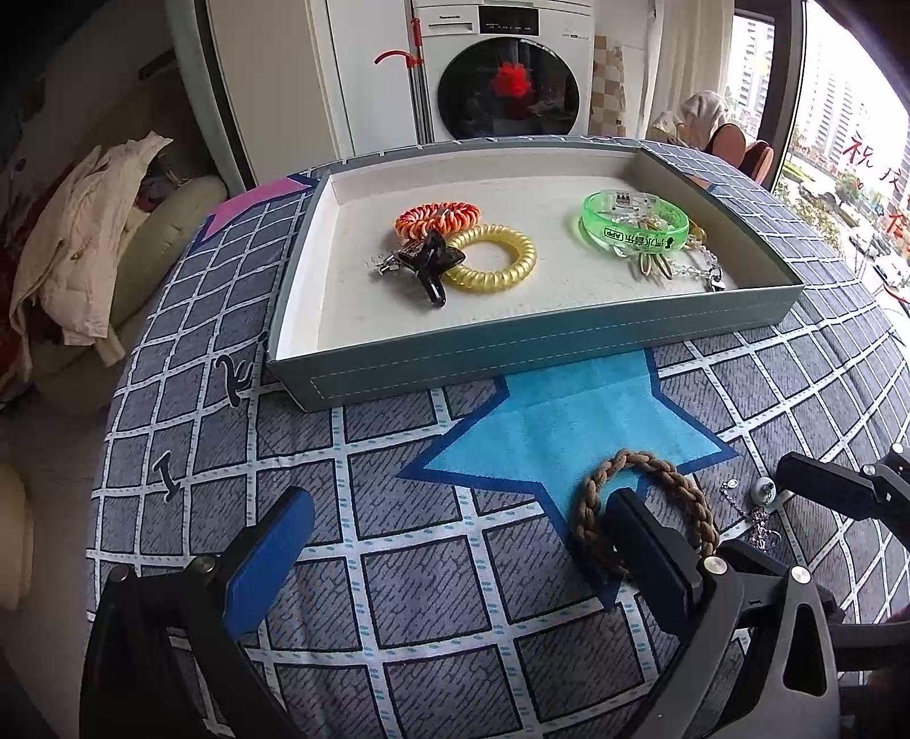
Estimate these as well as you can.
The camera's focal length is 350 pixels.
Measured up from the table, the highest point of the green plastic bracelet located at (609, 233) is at 2.6 centimetres.
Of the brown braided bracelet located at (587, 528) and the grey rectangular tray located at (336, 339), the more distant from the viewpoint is the grey rectangular tray.
